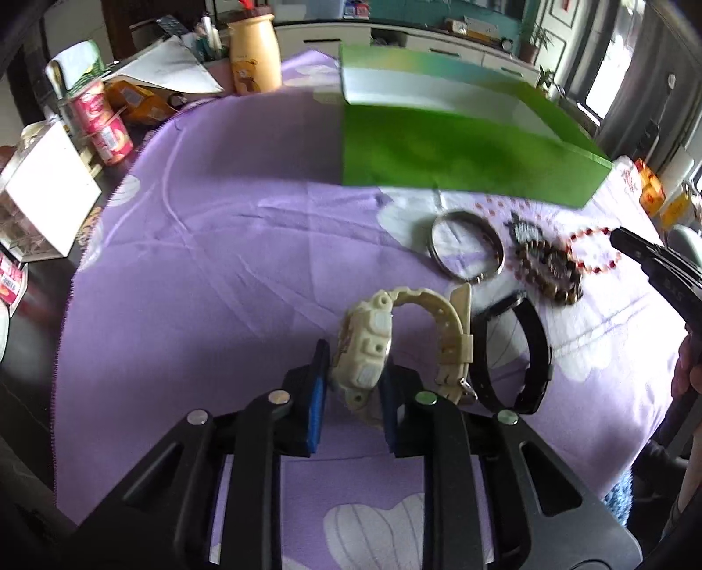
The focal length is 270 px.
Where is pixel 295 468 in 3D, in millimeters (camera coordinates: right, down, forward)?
(-28, 96, 109)

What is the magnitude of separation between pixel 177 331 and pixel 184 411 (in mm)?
50

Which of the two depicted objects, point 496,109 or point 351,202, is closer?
point 351,202

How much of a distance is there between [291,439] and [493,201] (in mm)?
232

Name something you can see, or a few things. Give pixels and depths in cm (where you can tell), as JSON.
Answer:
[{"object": "cream watch", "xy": [372, 338], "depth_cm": 9.4}, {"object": "white box", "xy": [48, 189]}, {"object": "purple flowered cloth", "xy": [196, 263], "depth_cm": 16.3}, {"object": "black watch", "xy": [527, 350], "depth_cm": 14.5}, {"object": "silver bangle", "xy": [468, 248]}, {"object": "yellow jar", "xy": [254, 52]}]

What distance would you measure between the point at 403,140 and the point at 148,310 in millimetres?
209

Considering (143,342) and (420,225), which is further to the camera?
(420,225)

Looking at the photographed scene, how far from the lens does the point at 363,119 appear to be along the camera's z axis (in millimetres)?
150

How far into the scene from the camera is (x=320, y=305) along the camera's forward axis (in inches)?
6.07

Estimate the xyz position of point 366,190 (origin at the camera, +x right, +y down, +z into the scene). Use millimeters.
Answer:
(12, -67, 202)

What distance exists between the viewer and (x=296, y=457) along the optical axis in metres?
0.112

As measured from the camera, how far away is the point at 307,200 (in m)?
0.193

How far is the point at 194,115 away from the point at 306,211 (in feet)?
0.889

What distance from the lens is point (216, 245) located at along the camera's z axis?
6.71 inches

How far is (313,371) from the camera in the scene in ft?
0.314

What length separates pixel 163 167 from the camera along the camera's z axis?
0.216 meters

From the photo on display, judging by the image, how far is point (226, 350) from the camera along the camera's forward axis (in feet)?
0.450

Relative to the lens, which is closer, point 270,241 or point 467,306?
point 467,306
